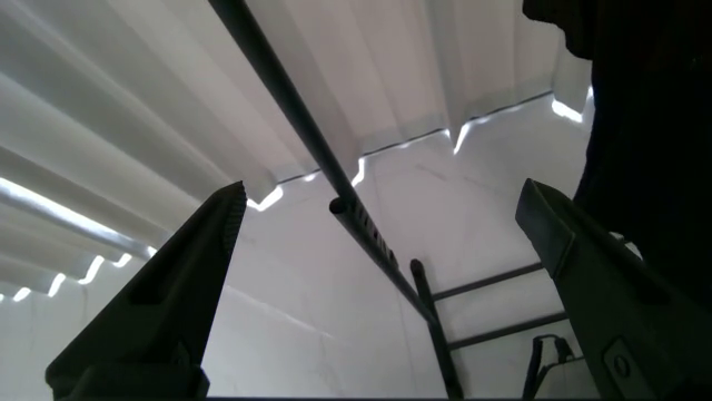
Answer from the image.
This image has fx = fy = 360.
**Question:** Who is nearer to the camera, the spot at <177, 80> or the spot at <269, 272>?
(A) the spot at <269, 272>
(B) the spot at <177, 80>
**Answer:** B

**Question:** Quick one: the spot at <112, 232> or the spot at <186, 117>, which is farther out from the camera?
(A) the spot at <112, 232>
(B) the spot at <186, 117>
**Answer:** A

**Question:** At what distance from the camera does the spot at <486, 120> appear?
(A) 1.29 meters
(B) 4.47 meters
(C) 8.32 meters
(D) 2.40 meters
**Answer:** A

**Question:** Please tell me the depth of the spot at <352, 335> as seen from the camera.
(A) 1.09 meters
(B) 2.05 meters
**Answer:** A

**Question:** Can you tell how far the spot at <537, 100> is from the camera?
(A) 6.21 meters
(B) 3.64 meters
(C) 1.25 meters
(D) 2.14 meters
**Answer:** C

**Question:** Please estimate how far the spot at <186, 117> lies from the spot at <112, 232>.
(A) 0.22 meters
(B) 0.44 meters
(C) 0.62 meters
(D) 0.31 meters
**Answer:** C

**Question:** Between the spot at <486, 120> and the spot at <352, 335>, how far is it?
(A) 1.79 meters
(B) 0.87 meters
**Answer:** B

